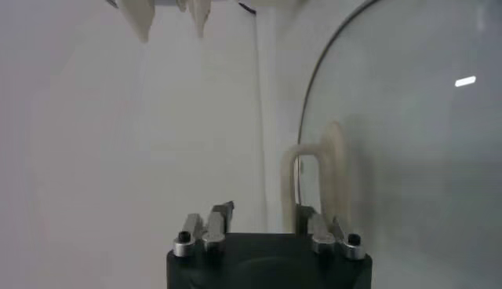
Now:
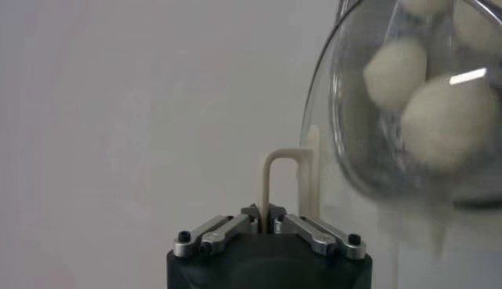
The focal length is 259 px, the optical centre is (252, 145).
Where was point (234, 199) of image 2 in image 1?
[91, 110]
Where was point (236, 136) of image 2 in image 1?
[87, 48]
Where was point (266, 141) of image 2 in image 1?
[120, 51]
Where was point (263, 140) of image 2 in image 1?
[117, 51]
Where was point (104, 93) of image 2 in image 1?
out of view
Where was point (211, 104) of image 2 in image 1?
[56, 17]
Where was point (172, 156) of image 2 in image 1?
[18, 73]
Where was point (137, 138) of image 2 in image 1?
out of view
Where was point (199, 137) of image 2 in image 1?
[47, 51]
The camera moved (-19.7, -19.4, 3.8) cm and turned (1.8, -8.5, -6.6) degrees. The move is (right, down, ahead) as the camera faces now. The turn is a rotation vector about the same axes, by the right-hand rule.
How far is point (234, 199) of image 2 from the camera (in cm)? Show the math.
In image 1: (91, 110)
Lens distortion: small
Without the rotation = (91, 110) rotated by (-1.8, 8.5, 6.6) degrees = (145, 106)
Parallax in y = 106 - 199 = -93 px
Pixels from centre = 106 - 145 = -39 px
Depth = (focal length * move down - pixels from centre * move ahead) / parallax = (259 * (-19.4) - (-39) * 3.8) / (-93) = (-5024.6 - (-148.2)) / (-93) = -4876.4 / (-93) = 52.4 cm
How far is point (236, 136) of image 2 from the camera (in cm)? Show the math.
In image 1: (87, 48)
Lens distortion: small
Without the rotation = (87, 48) rotated by (-1.8, 8.5, 6.6) degrees = (148, 49)
Parallax in x = 148 - 236 = -88 px
Pixels from centre = 148 - 252 = -104 px
Depth = (focal length * move right - pixels from centre * move ahead) / parallax = (259 * (-19.7) - (-104) * 3.8) / (-88) = (-5102.3 - (-395.2)) / (-88) = -4707.1 / (-88) = 53.5 cm
